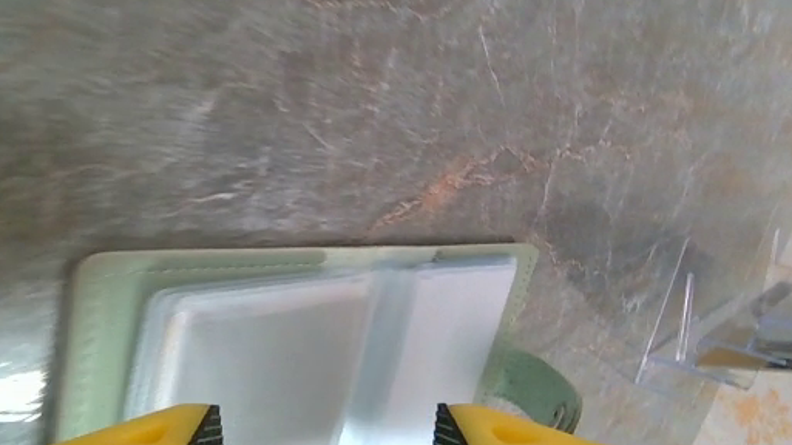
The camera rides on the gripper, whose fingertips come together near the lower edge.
Q: How far apart sideways are the gripper tips and the card holder at column 300, row 349, and in what direction? Tell me briefly.
A: Should be 0.3 in left.
Q: How much further along its pointing direction must the tool tip go to reach the level of the card holder at column 300, row 349? Tell me briefly.
A: 1.9 in or so.
